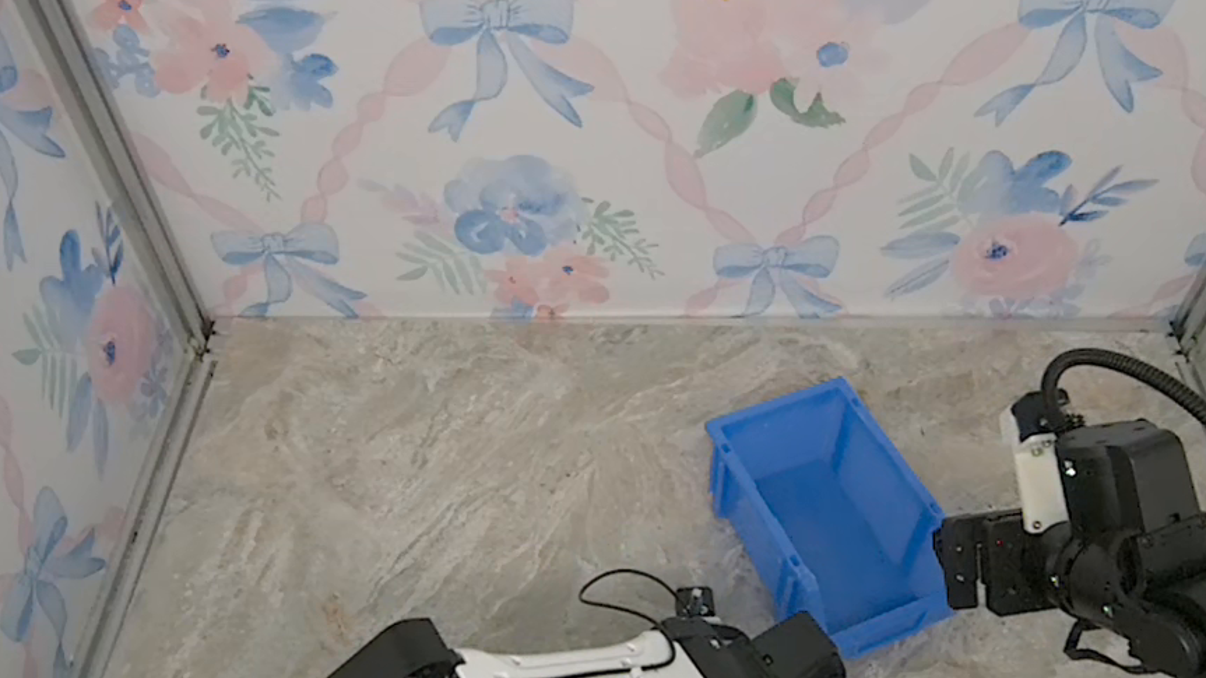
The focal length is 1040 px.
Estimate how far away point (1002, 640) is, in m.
0.972
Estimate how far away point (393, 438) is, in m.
1.123
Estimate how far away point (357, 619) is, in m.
0.990
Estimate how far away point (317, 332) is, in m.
1.217
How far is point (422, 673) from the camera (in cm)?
51.1
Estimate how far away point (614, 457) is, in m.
1.108
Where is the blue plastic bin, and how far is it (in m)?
(809, 488), 1.075 m
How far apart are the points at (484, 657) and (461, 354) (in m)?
0.710
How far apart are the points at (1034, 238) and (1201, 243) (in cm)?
18.6
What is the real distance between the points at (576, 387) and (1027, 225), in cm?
53.3
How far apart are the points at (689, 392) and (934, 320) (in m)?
0.324
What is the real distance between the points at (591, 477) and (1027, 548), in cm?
50.0
